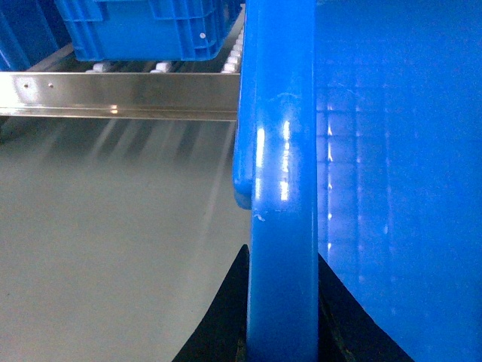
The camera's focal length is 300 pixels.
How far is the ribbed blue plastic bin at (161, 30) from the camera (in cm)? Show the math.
Actual span ≈ 34.4 cm
Edges: (68, 30), (229, 30)
Span in pixels = 229 − 68 = 161 px
Depth = focal length × actual span / span in pixels = 300 × 34.4 / 161 = 64.1 cm
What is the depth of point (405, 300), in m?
0.211
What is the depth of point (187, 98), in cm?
62.9
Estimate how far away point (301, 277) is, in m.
0.066
